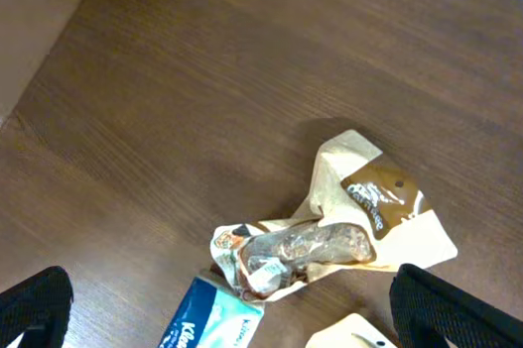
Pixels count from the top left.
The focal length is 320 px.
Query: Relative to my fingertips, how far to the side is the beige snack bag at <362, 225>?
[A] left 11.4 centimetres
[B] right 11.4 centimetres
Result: B
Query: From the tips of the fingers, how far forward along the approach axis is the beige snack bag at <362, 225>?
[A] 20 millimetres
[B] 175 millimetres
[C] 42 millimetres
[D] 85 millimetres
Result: B
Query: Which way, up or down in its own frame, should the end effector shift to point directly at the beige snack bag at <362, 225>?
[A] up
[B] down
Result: B
